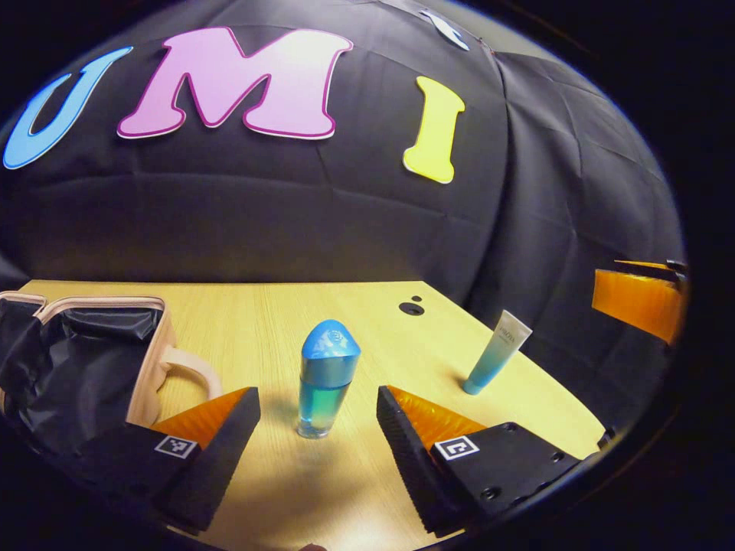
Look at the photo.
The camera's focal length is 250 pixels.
depth of the white-and-blue tube located at (494, 352)
A) 10.5 in
B) 21.5 in
=> A
Depth ordering question: point (527, 283) in front of the blue bottle located at (325, 379) relative to the camera?
A) No
B) Yes
=> A
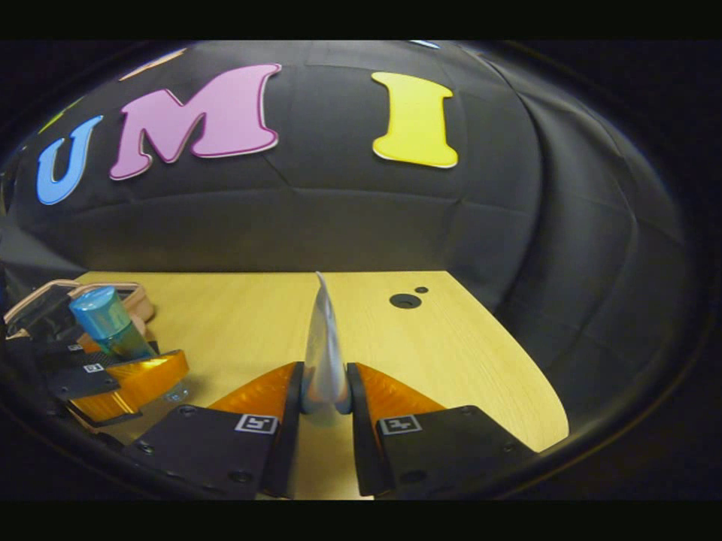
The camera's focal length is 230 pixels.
depth of point (395, 319)
A) 7.3 in
B) 13.6 in
=> B
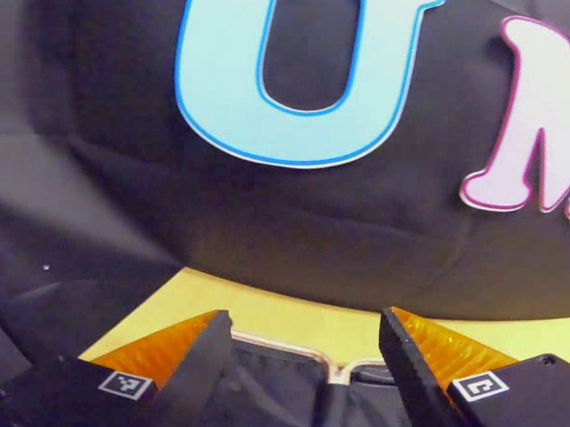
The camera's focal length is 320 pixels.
depth of point (543, 312)
A) 19.4 in
B) 98.9 in
C) 57.5 in
D) 33.4 in
=> A
